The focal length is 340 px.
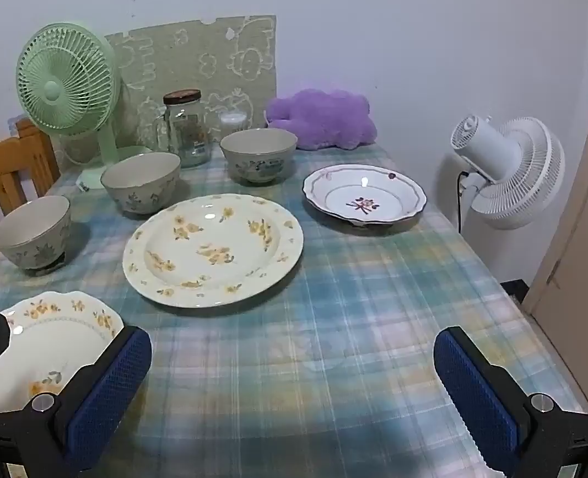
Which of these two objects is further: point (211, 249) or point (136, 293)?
point (211, 249)

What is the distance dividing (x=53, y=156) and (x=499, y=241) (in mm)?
1379

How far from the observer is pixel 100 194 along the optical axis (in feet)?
1.75

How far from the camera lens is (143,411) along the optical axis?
0.23 m

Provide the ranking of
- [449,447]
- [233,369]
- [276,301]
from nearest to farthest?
[449,447], [233,369], [276,301]

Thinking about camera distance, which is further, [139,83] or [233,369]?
[139,83]

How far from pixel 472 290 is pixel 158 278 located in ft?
1.11

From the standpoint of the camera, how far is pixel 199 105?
56.8 cm

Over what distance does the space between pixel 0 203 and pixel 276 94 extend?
2.604 ft

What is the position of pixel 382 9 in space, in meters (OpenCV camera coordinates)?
(0.193, -0.494, 0.593)

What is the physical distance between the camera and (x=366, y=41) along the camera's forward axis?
2.086 feet

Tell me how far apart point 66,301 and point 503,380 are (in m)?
0.36

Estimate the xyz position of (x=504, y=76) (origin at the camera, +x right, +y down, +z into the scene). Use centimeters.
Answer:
(56.2, -42.9, 70.1)

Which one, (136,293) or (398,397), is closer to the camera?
(398,397)

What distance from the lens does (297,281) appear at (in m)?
0.36

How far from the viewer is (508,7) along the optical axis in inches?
23.09

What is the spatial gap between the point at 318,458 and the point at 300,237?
0.748ft

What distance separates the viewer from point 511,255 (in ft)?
3.62

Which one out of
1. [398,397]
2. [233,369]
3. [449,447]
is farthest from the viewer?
[233,369]

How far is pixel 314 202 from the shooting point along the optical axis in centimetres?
43.1

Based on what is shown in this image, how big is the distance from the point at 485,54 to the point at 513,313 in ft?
2.29

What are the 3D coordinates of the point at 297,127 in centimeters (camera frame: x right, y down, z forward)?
(0.8, -21.8, 64.4)

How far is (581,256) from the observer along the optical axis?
34.59 inches
